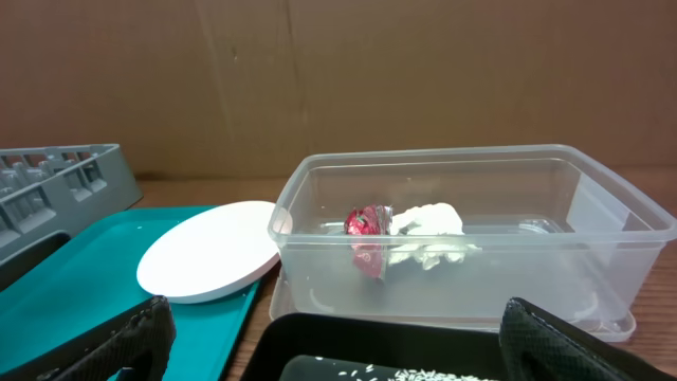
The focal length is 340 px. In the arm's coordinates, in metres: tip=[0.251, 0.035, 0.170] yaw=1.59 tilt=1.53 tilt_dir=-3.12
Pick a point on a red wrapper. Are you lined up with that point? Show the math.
Red wrapper: pixel (367, 221)
Spot straight below the gripper: below the image
Gap right in the image ≈ 0.023 m
Gap up in the image ≈ 0.278 m
Image right, in the arm's axes = (cos(yaw), sin(yaw)) = (cos(1.59), sin(1.59)) = (-0.019, 1.000)
Image up, in the arm's axes = (-sin(yaw), cos(yaw)) = (-1.000, -0.019)
Move = gap right × image right + gap up × image up = 0.023 × (-0.019, 1.000) + 0.278 × (-1.000, -0.019) = (-0.278, 0.018) m
New position = tip + move = (0.251, 0.035) + (-0.278, 0.018) = (-0.027, 0.053) m
Length of the move = √((-0.278)² + 0.018²) = 0.279 m
Lined up (within 0.02 m)? 0.279 ≥ 0.02, so no
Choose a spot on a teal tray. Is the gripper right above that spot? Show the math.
Teal tray: pixel (78, 289)
Spot straight below the gripper: below the image
Gap right in the image ≈ -0.326 m
Gap up in the image ≈ 0.237 m
Image right, in the arm's axes = (cos(yaw), sin(yaw)) = (cos(1.59), sin(1.59)) = (-0.019, 1.000)
Image up, in the arm's axes = (-sin(yaw), cos(yaw)) = (-1.000, -0.019)
Move = gap right × image right + gap up × image up = -0.326 × (-0.019, 1.000) + 0.237 × (-1.000, -0.019) = (-0.231, -0.331) m
New position = tip + move = (0.251, 0.035) + (-0.231, -0.331) = (0.020, -0.296) m
Length of the move = √((-0.231)² + (-0.331)²) = 0.404 m
Lined up (within 0.02 m)? 0.404 ≥ 0.02, so no
